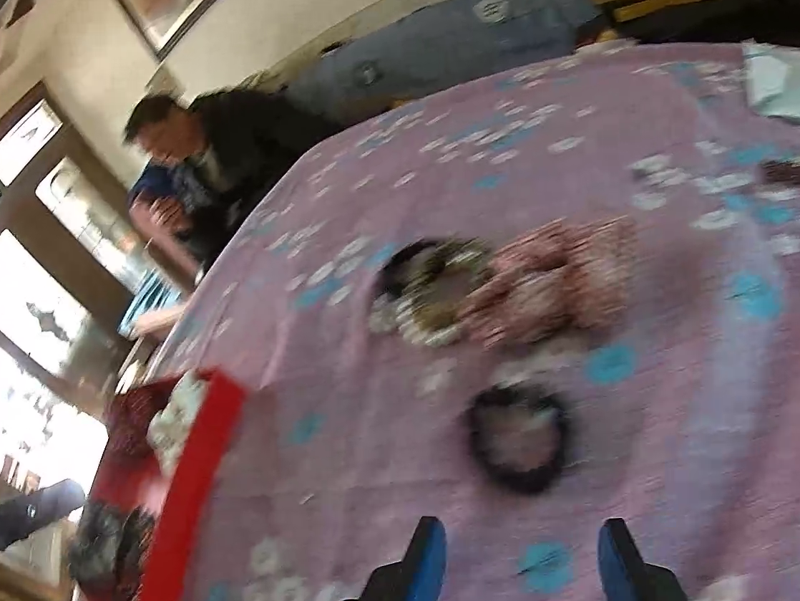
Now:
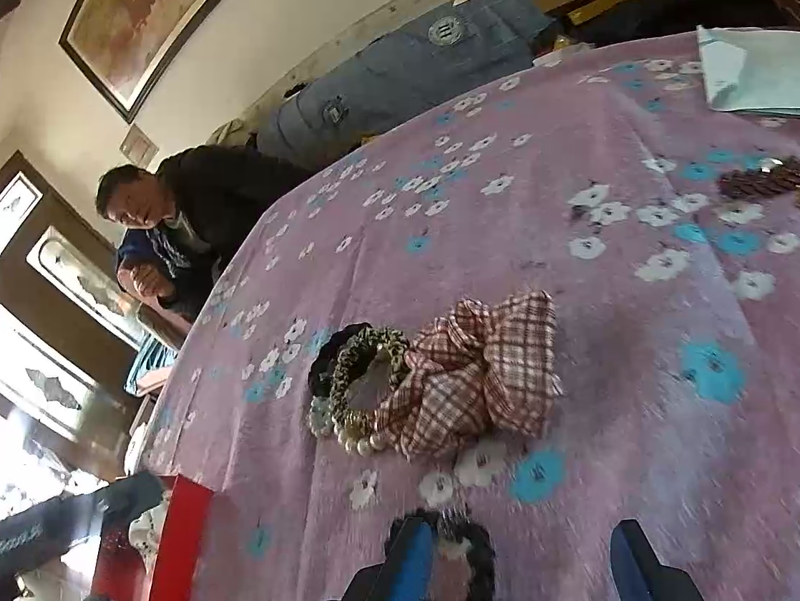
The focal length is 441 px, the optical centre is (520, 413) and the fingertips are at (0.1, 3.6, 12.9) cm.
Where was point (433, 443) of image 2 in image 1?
[519, 328]
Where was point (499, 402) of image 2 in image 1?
[581, 301]
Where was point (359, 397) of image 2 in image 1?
[440, 293]
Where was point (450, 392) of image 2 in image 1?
[538, 288]
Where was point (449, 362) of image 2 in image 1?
[539, 264]
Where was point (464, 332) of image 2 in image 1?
[553, 242]
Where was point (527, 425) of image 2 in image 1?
[606, 321]
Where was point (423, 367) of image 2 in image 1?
[513, 266]
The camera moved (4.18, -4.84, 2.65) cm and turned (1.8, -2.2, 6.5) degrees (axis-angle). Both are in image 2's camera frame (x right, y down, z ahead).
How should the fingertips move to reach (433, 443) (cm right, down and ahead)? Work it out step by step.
Match in image 1: (519, 328)
Lens distortion: small
Corrected for the turn = (519, 328) rotated by (-1.8, 2.2, -6.5) degrees = (527, 342)
Parallax in y = 342 - 443 = -101 px
Pixels from centre = 342 - 413 = -71 px
Depth = (focal length * move down - pixels from centre * move ahead) / parallax = (441 * (-4.84) - (-71) * 2.65) / (-101) = (-2134.44 - (-188.15)) / (-101) = -1946.29 / (-101) = 19.3 cm
Right of the camera = (x - centre x) * depth / focal length = (433 - 520) * 19.3 / 441 = -3.8 cm
Down from the camera = (y - centre y) * depth / focal length = (443 - 413) * 19.3 / 441 = 1.3 cm
Offset = (right, down, depth) - fingertips = (-3.8, 1.3, 19.3) - (0.1, 3.6, 12.9) = (-3.9, -2.3, 6.4) cm
Between the fingers? no
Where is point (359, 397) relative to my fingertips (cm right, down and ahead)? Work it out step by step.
Match in image 1: (440, 293)
Lens distortion: small
Corrected for the turn = (440, 293) rotated by (-1.8, 2.2, -6.5) degrees = (446, 317)
Parallax in x = 446 - 359 = 87 px
Pixels from centre = 446 - 520 = -74 px
Depth = (focal length * move right - pixels from centre * move ahead) / parallax = (441 * 4.18 - (-74) * 2.65) / 87 = (1843.38 - (-196.1)) / 87 = 2039.48 / 87 = 23.4 cm
Right of the camera ≈ -8.9 cm
Down from the camera ≈ -0.9 cm
Offset = (right, down, depth) - fingertips = (-8.9, -0.9, 23.4) - (0.1, 3.6, 12.9) = (-9.0, -4.5, 10.5) cm
Between the fingers? no
